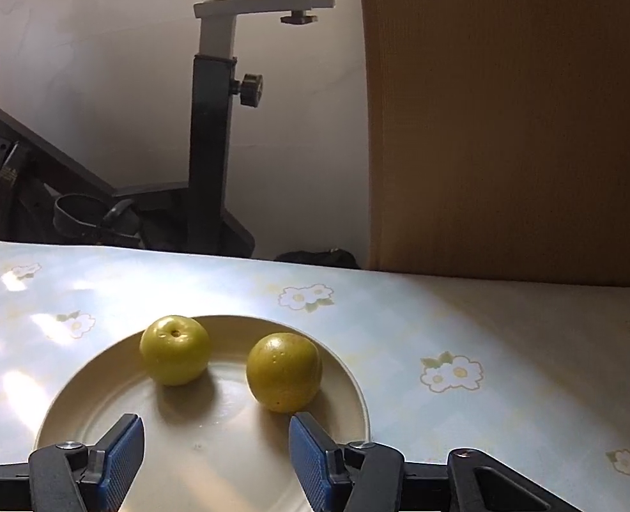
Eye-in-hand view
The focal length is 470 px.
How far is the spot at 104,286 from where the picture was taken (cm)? roughly 42 centimeters
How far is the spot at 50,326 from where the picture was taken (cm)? roughly 37 centimeters
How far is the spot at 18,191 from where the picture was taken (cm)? roughly 82 centimeters
